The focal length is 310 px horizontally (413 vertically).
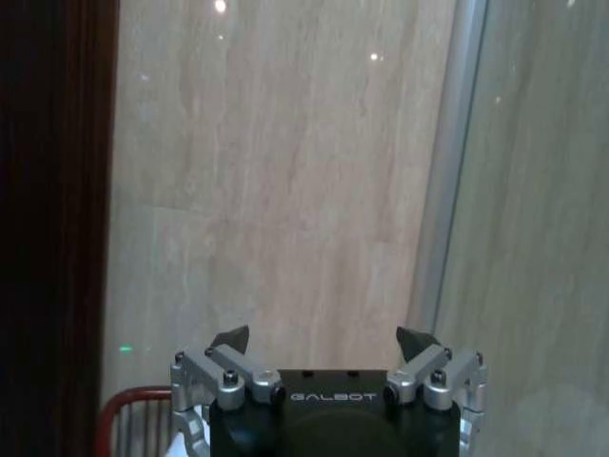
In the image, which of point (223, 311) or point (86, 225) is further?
point (223, 311)

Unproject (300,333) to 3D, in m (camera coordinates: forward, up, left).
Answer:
(0.537, -0.132, 0.014)

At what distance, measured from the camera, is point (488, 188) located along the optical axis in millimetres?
540

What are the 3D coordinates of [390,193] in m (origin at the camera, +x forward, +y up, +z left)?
(0.553, 0.052, -0.148)

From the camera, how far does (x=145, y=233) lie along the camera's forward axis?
448 millimetres

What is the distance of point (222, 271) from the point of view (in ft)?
1.59

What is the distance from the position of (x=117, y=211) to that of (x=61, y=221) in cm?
6.4

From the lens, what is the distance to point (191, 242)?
46.7 cm

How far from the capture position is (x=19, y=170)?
42.2cm

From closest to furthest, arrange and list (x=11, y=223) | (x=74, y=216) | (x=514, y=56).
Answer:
(x=74, y=216), (x=11, y=223), (x=514, y=56)

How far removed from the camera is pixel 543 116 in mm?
526

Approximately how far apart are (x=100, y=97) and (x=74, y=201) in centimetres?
10.6

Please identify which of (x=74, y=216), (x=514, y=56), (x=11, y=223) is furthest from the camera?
(x=514, y=56)

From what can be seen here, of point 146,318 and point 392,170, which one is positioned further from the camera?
point 392,170

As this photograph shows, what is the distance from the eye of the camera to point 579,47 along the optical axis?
48.1 centimetres

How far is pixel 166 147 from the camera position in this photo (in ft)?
1.45

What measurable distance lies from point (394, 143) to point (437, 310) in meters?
0.24

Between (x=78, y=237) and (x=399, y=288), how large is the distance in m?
0.51

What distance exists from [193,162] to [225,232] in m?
0.09

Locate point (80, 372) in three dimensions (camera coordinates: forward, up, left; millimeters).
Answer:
(423, -146, 317)

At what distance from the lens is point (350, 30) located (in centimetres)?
49.4

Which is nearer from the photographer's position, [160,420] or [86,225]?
[86,225]

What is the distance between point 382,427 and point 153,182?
42.9 centimetres
